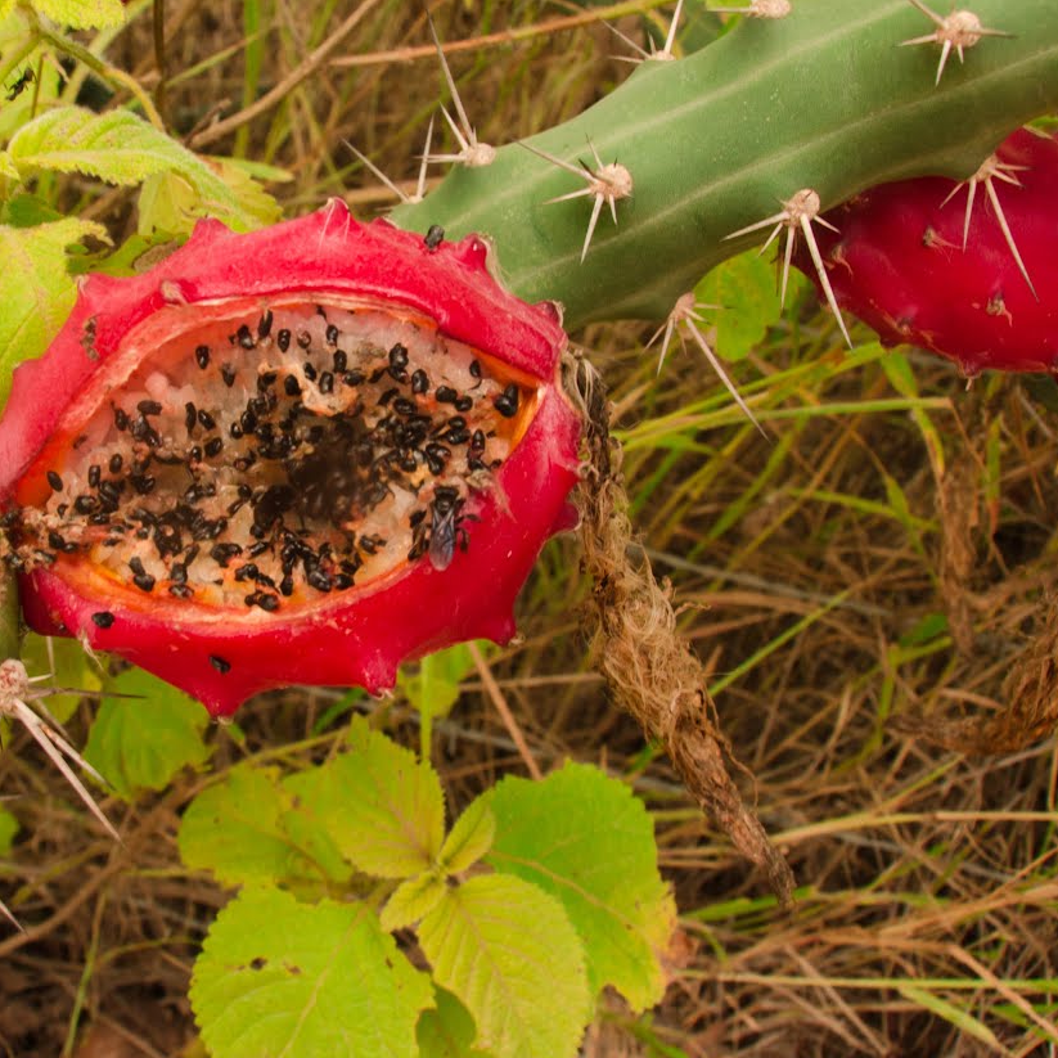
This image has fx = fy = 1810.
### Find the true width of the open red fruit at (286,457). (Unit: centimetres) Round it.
5 centimetres.

